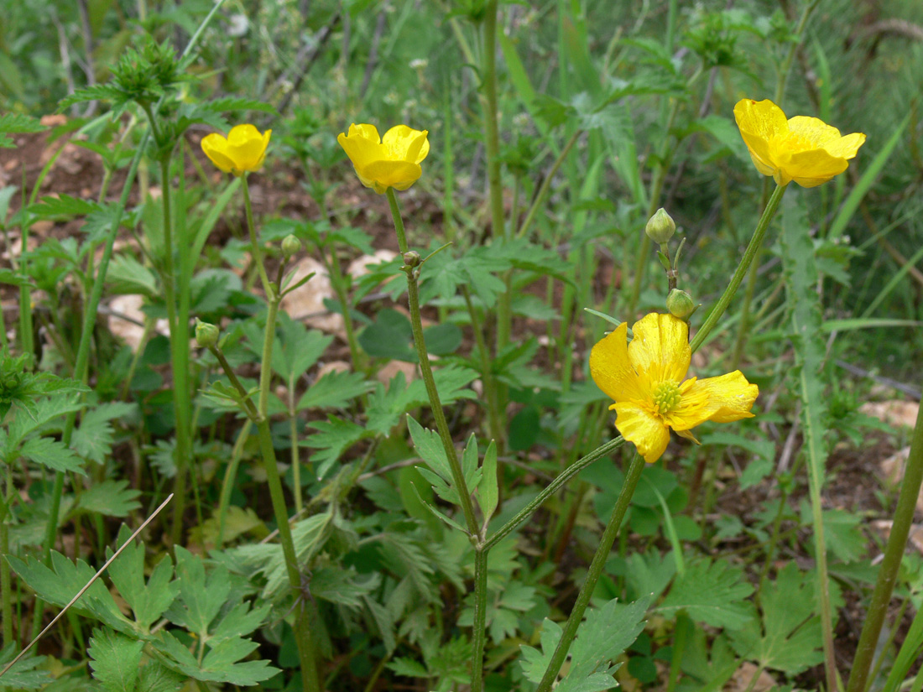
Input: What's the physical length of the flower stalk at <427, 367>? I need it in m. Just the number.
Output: 0.074
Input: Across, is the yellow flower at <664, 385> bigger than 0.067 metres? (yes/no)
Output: no
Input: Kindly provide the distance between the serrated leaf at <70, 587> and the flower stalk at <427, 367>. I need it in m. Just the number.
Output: 0.102
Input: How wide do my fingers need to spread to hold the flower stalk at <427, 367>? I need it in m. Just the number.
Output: 0.002
